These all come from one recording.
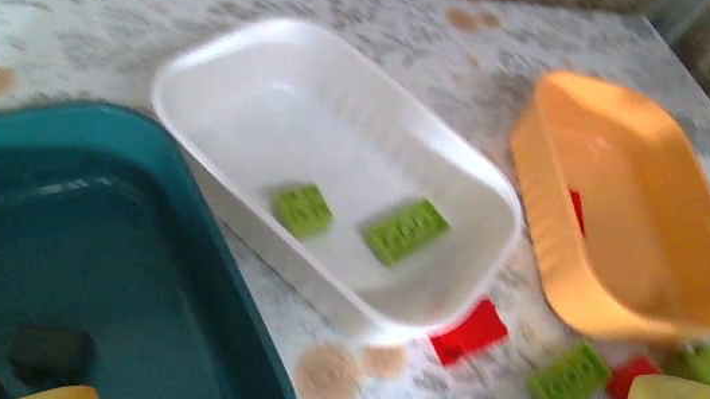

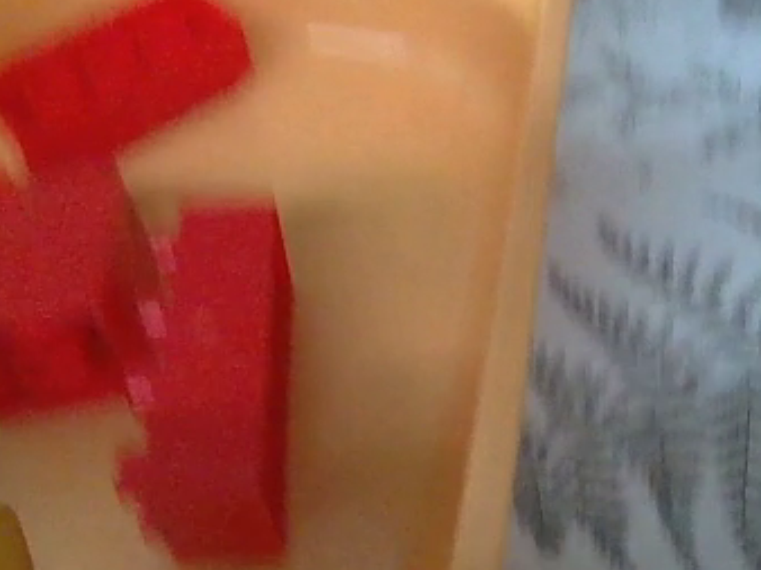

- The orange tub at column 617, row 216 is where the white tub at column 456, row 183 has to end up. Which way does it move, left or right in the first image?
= right
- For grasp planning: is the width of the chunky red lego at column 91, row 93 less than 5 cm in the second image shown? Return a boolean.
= true
